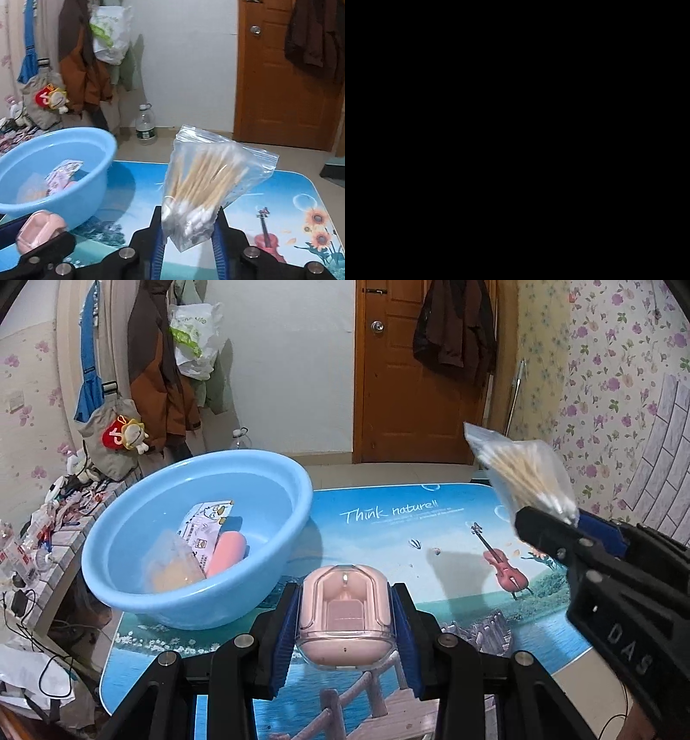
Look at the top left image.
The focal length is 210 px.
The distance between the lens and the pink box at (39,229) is 131 millimeters.
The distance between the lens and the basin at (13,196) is 309 millimeters.
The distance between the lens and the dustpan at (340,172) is 1124 millimeters.
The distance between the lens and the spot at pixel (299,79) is 1366 millimeters.
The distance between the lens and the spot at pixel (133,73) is 1487 millimeters.
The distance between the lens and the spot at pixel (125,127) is 1963 millimeters.
